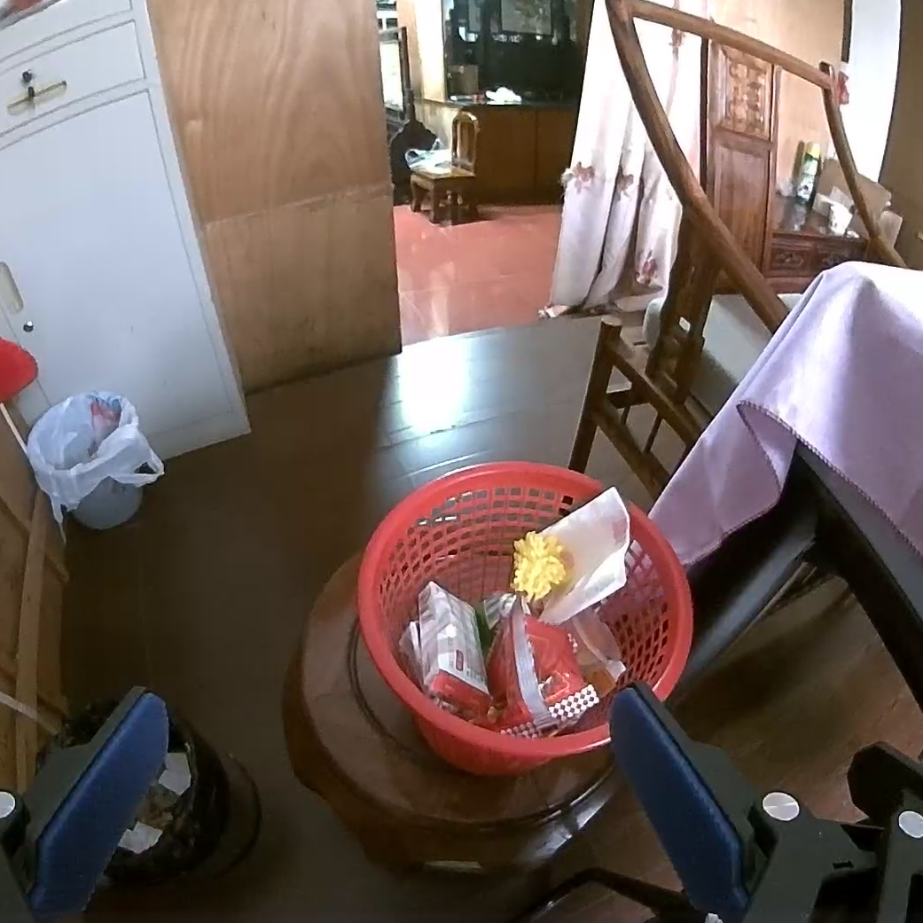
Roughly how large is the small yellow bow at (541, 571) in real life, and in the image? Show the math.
Actual size ≈ 4.9 cm
Edge pixels: (540, 602), (544, 534)
Size in the image = √((544 − 540)² + (602 − 534)²) = 68 px
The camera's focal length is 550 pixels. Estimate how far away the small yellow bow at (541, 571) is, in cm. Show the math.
Depth = focal length × actual size / size in the image = 550 × 4.9 / 68 = 39.6 cm
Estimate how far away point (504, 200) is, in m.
2.872
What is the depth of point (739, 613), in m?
0.434
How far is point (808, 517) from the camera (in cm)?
32.2
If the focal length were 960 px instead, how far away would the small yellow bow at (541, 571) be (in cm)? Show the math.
Depth = focal length × actual size / size in the image = 960 × 4.9 / 68 = 69.2 cm
